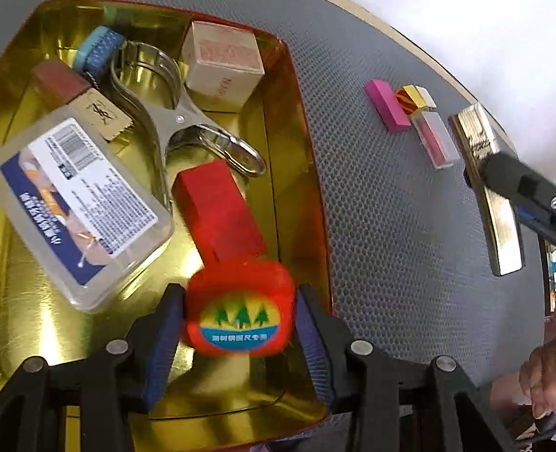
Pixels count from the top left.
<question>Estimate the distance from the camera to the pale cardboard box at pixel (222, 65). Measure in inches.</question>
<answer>6.2</answer>
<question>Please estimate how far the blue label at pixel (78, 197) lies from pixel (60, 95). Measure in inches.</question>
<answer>2.8</answer>
